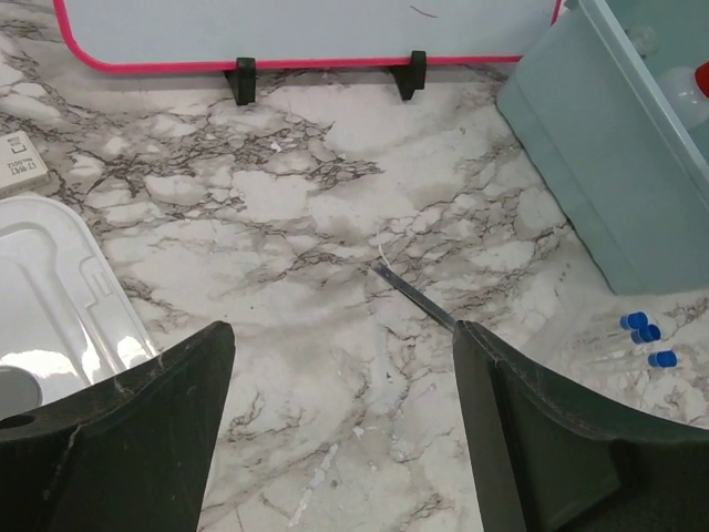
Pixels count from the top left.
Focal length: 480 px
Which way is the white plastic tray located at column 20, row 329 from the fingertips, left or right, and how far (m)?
I'd say 0.187 meters left.
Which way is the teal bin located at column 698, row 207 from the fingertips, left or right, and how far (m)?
I'd say 0.256 meters right.
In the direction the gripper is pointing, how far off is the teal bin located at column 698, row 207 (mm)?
Around 183 millimeters to go.
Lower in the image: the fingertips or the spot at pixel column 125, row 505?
The spot at pixel column 125, row 505 is lower in the image.
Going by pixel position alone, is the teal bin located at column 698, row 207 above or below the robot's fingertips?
The teal bin located at column 698, row 207 appears above the robot's fingertips in the picture.
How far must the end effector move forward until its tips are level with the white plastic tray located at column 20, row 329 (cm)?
That'd be 6.6 centimeters.
